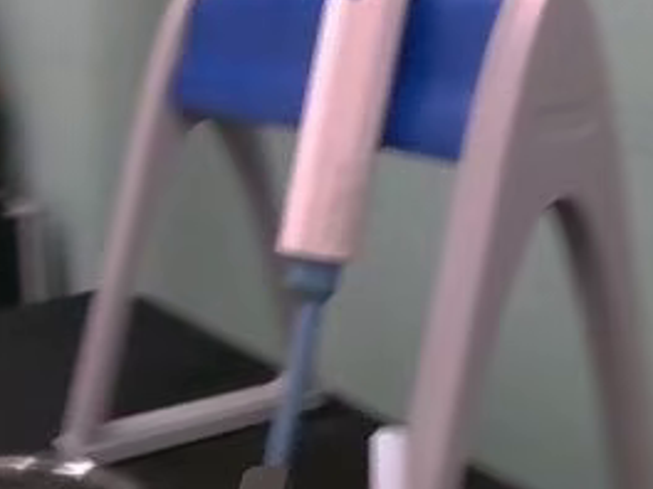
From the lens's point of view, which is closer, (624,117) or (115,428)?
(115,428)

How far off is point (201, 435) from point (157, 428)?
2.9 centimetres

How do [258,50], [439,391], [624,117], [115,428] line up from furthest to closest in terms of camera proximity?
[624,117] > [115,428] > [258,50] > [439,391]

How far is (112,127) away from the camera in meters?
1.577

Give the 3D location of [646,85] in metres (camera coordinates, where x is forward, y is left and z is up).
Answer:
(0.747, -0.255, 0.127)

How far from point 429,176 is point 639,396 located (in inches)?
23.16

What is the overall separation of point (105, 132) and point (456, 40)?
1.303 m

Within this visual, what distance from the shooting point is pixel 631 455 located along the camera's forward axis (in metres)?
0.403

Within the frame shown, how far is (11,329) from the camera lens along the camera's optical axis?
81.8 cm

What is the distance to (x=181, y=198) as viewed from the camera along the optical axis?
1456 millimetres

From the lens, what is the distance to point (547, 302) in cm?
86.0

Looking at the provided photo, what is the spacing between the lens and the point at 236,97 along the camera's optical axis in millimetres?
500

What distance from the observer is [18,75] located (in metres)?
1.883

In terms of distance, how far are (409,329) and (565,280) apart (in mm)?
234

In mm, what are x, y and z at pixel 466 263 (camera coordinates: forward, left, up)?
(331, -48, -6)

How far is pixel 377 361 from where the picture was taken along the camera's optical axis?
3.561 feet

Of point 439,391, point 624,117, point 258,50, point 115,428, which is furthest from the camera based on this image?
point 624,117

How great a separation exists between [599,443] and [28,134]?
136.0 cm

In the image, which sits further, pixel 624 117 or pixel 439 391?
pixel 624 117

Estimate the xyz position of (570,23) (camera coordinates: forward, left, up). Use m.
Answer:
(0.328, -0.085, 0.077)

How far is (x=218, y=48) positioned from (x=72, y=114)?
1243 mm

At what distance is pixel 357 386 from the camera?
1124mm
